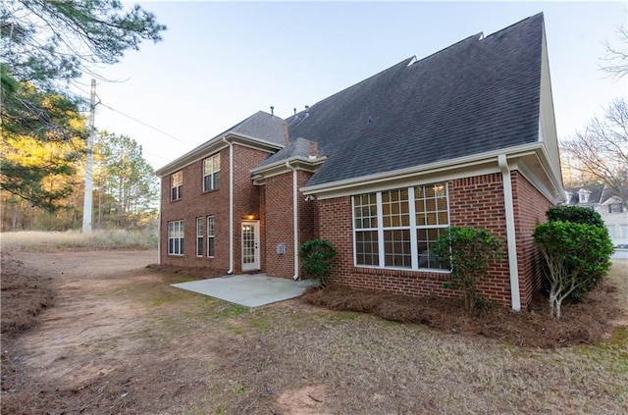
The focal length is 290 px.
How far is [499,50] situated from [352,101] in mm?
5929

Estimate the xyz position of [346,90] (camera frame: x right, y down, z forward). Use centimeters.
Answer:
(168, -596, 1458)

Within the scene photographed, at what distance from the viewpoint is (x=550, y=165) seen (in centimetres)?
590

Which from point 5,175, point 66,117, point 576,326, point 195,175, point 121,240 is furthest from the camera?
point 121,240

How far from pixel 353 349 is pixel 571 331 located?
10.1ft

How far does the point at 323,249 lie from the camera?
7.44 meters

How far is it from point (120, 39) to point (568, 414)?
27.2 feet

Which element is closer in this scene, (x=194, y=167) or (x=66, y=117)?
(x=66, y=117)

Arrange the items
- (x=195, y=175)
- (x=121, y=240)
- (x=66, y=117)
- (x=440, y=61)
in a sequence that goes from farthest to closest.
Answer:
1. (x=121, y=240)
2. (x=195, y=175)
3. (x=440, y=61)
4. (x=66, y=117)

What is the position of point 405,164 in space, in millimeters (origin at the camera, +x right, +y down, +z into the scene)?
(1954, -919, 6086)

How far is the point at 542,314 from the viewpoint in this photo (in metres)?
4.59

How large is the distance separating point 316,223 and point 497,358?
267 inches

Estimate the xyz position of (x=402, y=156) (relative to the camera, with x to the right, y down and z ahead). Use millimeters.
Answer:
(2003, -1151, 6445)

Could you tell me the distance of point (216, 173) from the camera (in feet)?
40.2

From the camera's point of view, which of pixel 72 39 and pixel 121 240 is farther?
pixel 121 240

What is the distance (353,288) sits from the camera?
698 centimetres

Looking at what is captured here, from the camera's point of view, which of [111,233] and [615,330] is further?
[111,233]

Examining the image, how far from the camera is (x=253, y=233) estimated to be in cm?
1179

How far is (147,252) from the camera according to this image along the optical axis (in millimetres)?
26125

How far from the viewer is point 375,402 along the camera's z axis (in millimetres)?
2609

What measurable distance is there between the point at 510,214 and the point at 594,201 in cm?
3813

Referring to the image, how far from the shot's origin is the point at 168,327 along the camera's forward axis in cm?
511

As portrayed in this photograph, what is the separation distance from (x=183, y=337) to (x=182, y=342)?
278 millimetres
